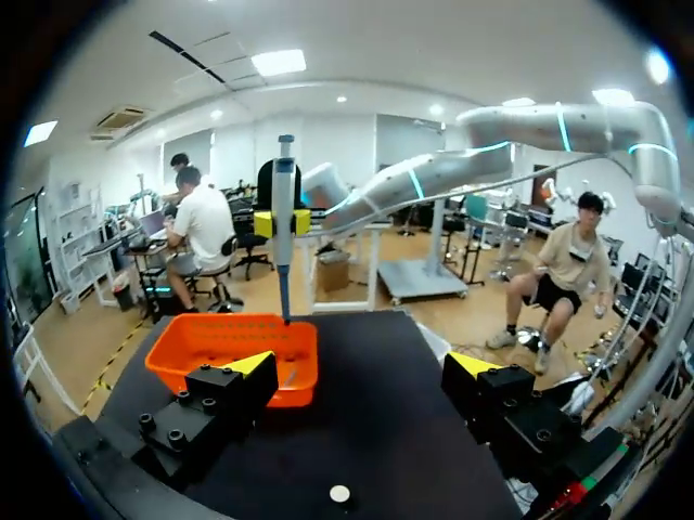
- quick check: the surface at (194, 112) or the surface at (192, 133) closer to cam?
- the surface at (194, 112)
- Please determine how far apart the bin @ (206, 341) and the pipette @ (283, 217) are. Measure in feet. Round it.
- 1ft
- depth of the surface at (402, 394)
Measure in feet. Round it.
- 1ft
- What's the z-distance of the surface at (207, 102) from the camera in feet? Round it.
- 7ft
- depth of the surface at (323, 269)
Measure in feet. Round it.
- 7ft
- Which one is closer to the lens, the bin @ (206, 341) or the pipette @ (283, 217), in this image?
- the pipette
